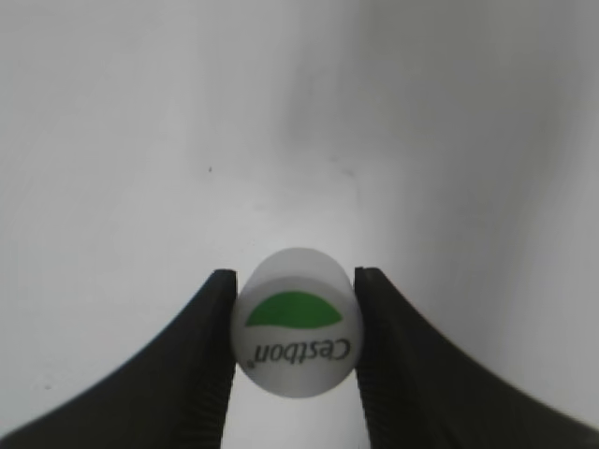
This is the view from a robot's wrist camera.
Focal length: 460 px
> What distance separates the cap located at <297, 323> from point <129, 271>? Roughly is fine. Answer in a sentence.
As the crow flies, the cap located at <297, 323> to point <129, 271> is 0.13 meters.
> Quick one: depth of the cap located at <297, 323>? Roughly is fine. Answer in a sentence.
Along the camera's viewing axis, the cap located at <297, 323> is 0.10 meters out.
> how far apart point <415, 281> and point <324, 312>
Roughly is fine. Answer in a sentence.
The distance separating point <415, 281> and point <324, 312> is roughly 0.11 meters.
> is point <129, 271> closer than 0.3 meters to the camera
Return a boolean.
True
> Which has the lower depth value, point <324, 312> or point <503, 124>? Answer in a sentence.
Between point <503, 124> and point <324, 312>, the nearer to the camera turns out to be point <324, 312>.
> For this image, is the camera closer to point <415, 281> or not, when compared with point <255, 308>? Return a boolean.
False
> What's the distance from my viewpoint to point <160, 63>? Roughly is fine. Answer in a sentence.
From the viewpoint of this photo, point <160, 63> is 0.19 meters away.
